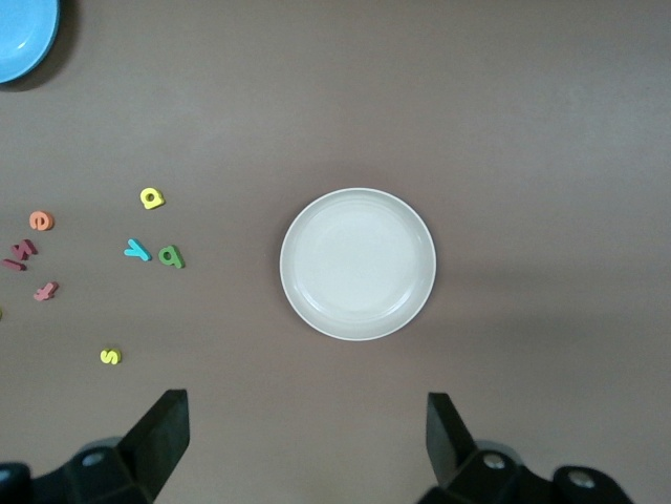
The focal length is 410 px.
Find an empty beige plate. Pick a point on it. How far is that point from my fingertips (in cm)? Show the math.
Where the fingertips would meet: at (311, 401), depth ~ 16.4 cm
Empty beige plate: at (359, 264), depth ~ 53.6 cm
Ahead = object depth - fingertip depth = 53.6 - 16.4 = 37.2 cm
Right of the fingertips ~ 3.8 cm
Down from the fingertips ~ -4.6 cm
Distance = sqrt(ahead**2 + right**2 + down**2) = sqrt(37.2**2 + 3.8**2 + (-4.6)**2) = 37.7 cm
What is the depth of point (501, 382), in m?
0.56
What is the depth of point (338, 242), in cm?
53.1
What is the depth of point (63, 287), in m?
0.56
